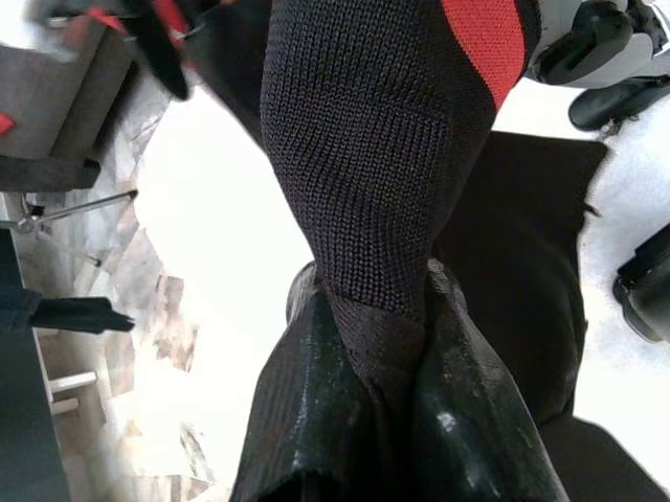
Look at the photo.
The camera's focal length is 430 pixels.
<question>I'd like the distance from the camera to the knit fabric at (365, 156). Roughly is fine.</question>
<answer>That's 0.06m.</answer>
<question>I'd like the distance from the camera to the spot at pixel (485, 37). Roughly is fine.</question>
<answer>That's 0.08m.</answer>
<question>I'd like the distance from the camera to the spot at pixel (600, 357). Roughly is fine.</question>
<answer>That's 0.68m.</answer>
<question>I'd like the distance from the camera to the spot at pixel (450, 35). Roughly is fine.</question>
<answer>That's 0.07m.</answer>
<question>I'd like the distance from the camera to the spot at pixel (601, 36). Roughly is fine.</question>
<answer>That's 0.41m.</answer>
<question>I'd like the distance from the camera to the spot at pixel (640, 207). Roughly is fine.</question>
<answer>That's 0.65m.</answer>
